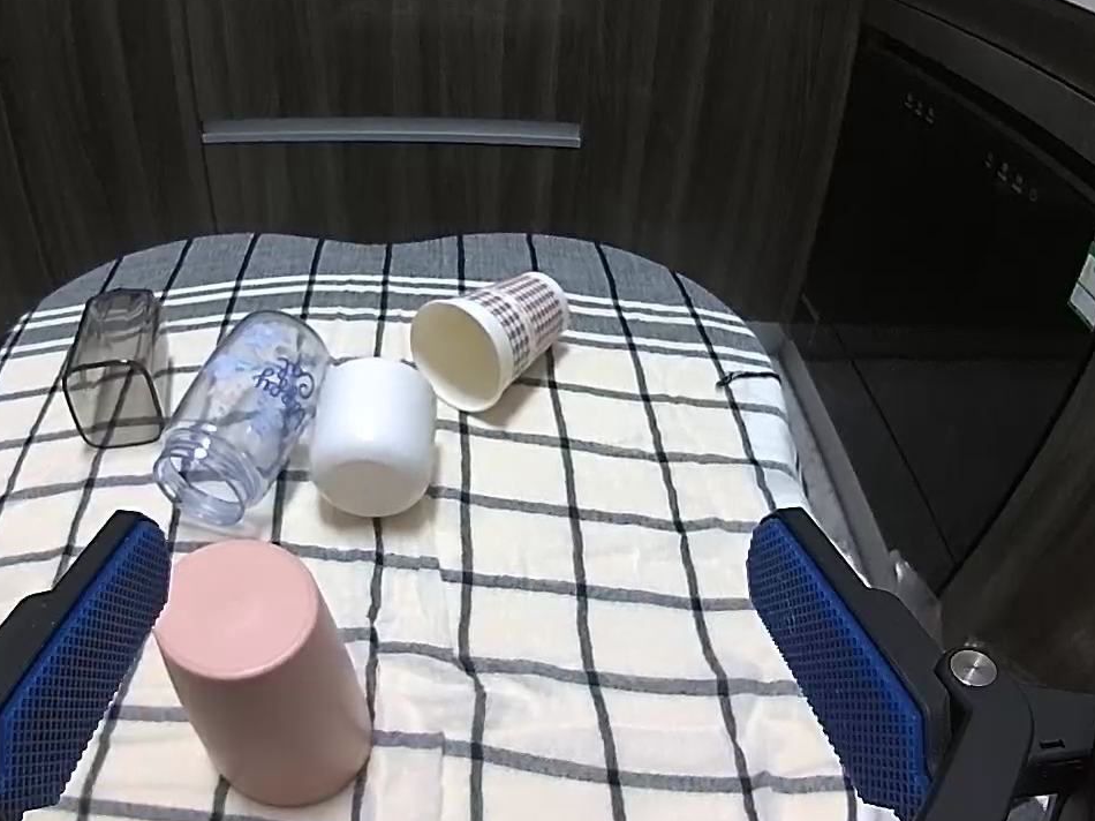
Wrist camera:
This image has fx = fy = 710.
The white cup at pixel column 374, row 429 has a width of 0.062m.
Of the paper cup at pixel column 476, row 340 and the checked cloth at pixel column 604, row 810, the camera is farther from the paper cup.
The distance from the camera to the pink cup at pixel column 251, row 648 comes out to 0.195m.
